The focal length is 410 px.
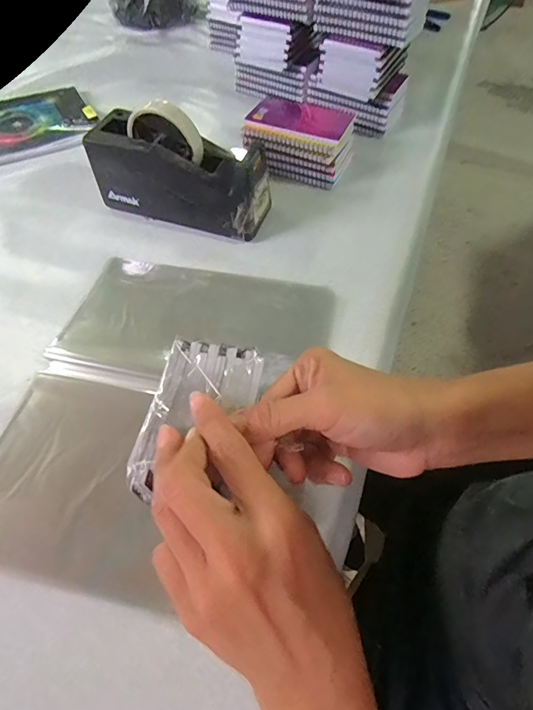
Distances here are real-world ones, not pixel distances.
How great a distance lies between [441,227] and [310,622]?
5.624 feet

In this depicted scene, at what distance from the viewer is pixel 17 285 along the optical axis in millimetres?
450

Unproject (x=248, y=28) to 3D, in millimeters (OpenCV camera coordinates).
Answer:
(-27, -475, 598)

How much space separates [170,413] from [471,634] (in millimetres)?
321

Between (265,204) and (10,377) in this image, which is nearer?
(10,377)

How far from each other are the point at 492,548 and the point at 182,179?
1.552 ft

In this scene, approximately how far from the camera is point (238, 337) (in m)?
0.419

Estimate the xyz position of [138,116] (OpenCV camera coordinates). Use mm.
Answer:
(-137, -255, 440)

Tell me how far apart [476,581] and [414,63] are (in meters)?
0.873

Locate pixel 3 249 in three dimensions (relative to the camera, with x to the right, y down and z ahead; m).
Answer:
(-0.306, -0.122, 0.478)

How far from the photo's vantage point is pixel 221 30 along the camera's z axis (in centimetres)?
74.3

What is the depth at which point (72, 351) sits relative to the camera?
396mm

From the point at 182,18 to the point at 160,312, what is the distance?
733 mm

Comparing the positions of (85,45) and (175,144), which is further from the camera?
(85,45)

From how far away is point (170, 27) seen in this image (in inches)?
32.09

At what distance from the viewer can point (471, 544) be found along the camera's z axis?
14.45 inches

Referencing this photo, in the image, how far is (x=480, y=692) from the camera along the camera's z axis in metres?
0.342

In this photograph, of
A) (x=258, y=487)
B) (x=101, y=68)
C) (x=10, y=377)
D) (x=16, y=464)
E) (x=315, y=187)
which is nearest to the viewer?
(x=258, y=487)

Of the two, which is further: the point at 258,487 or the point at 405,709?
the point at 405,709

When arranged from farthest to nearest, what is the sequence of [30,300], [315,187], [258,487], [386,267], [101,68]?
[101,68] → [315,187] → [386,267] → [30,300] → [258,487]

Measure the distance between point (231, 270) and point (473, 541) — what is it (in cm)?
35.9

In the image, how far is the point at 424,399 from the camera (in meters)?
0.212

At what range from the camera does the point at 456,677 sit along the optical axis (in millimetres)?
365
